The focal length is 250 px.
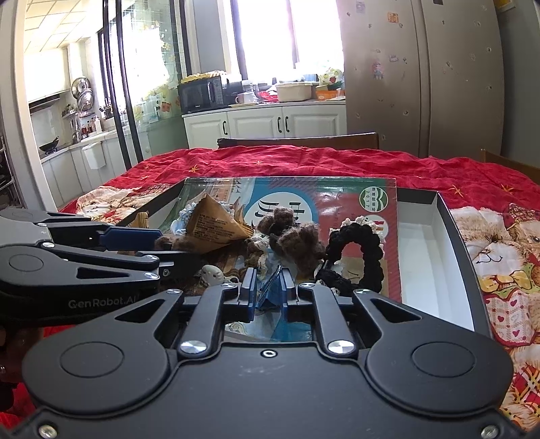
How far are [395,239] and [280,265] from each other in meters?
0.105

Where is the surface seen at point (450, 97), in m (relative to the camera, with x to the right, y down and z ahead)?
(0.883, -0.561, 0.891)

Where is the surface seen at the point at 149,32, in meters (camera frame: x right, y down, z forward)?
(-1.043, -1.574, 1.586)

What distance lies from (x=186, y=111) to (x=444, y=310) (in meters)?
2.218

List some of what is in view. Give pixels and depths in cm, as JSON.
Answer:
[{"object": "brown clip", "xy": [297, 240], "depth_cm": 17.6}, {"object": "black scrunchie", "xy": [358, 257], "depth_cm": 18.6}, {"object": "fridge", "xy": [419, 74], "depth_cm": 91.3}]

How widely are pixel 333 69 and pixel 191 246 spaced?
1.822m

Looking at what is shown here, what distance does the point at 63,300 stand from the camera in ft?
0.227

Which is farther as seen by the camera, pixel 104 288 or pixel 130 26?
pixel 130 26

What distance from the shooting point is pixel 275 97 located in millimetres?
1750

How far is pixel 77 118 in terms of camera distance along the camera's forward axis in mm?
2736

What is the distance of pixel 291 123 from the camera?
1650 mm

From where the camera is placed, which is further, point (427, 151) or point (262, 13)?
point (262, 13)

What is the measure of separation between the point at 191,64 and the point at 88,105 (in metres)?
2.111

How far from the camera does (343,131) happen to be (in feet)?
5.025

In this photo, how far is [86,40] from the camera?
7.800 ft

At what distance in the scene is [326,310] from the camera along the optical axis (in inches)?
2.92

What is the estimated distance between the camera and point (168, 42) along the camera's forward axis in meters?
1.778

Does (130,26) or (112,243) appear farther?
(130,26)
